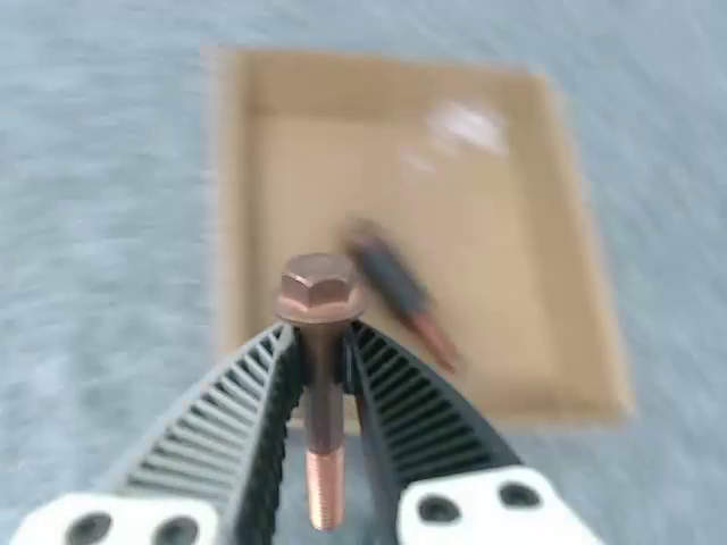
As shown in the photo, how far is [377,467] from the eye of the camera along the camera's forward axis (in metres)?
0.088

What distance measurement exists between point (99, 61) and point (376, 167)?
139 mm

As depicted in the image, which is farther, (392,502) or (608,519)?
(608,519)

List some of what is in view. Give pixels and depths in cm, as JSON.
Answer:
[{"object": "cardboard box", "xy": [232, 203], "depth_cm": 23.1}, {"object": "copper-coloured bolt", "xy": [322, 397], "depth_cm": 12.4}]

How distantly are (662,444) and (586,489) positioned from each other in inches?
1.89

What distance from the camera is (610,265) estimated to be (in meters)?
0.278

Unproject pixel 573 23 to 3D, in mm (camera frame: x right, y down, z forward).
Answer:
(136, -153, 321)

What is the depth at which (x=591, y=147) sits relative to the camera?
0.991ft

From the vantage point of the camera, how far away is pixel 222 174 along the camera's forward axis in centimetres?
23.2

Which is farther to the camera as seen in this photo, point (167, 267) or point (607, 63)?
point (607, 63)

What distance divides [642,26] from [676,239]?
0.140 meters

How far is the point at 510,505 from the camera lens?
76 millimetres

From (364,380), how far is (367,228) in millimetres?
153

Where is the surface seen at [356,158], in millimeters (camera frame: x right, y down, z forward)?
(1, -56, 262)

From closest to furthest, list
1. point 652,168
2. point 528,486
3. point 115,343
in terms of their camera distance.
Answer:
point 528,486 → point 115,343 → point 652,168

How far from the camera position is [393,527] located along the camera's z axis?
76 millimetres

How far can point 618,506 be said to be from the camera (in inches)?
9.11

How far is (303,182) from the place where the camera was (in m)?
0.253
